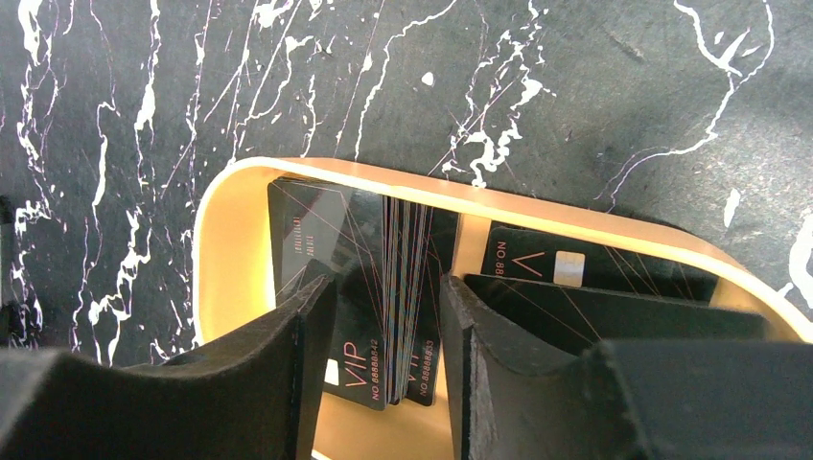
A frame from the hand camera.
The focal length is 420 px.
In image terms, to be aligned with the gripper, the black VIP card near x=529, y=254 must travel to the left.
To place the tan oval tray near x=405, y=431 at the black VIP card near x=529, y=254, the robot would have to move it horizontally to the right in the image.
